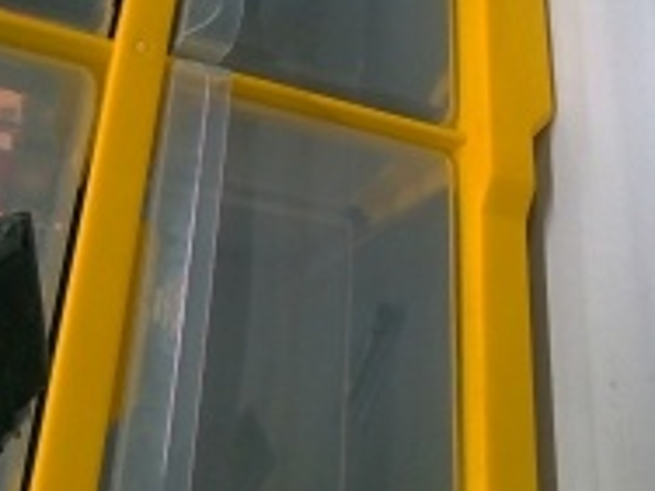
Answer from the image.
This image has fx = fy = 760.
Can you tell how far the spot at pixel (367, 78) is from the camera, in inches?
Approx. 8.0 inches.
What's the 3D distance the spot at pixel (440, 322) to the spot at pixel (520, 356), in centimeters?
Approx. 2.1 centimeters.
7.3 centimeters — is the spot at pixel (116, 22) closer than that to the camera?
No.
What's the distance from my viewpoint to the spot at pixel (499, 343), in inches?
Approx. 7.4 inches.
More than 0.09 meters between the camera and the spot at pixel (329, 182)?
Yes.
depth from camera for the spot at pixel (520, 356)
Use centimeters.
Approx. 19.0 centimeters.
